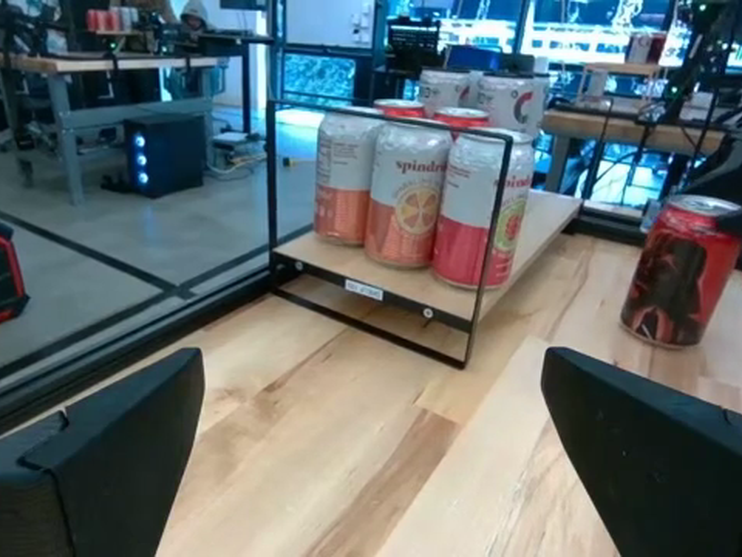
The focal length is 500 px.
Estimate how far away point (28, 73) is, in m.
2.995
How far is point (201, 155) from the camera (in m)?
3.301
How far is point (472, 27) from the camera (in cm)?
325.7
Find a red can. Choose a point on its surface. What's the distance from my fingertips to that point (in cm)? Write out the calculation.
Where the fingertips would meet: pixel (374, 369), depth ≈ 11.0 cm
Red can: pixel (688, 257), depth ≈ 39.3 cm
Forward = object depth - fingertip depth = 39.3 - 11.0 = 28.3 cm
Right of the fingertips ≈ 27.6 cm
Down from the fingertips ≈ -3.8 cm
Distance = √(forward² + right² + down²) = √(28.3² + 27.6² + (-3.8)²) = 39.7 cm
